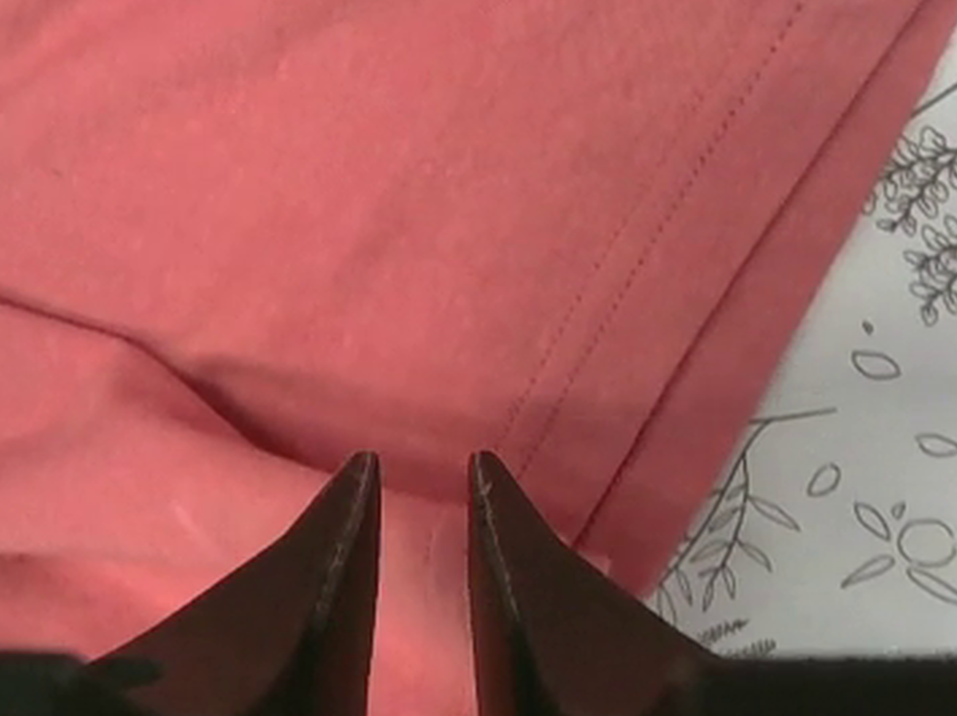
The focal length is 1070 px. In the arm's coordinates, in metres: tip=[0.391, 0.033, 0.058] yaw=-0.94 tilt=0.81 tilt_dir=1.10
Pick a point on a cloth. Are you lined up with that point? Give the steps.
Cloth: pixel (163, 98)
Where the gripper would land if lowered vertically: (534, 411)
Gap right in the image: about -0.080 m
Gap up in the image: about 0.056 m
Image right, in the arm's axes = (cos(yaw), sin(yaw)) = (cos(-0.94), sin(-0.94)) = (0.590, -0.808)
Image up, in the arm's axes = (-sin(yaw), cos(yaw)) = (0.808, 0.590)
Move = gap right * image right + gap up * image up = -0.080 * (0.590, -0.808) + 0.056 * (0.808, 0.590) = (-0.002, 0.098) m
Target = tip + move = (0.391, 0.033) + (-0.002, 0.098) = (0.389, 0.131) m
Distance to move = sqrt((-0.002)^2 + 0.098^2) = 0.098 m
Lined up (within 0.02 m)? 0.098 >= 0.02, so no
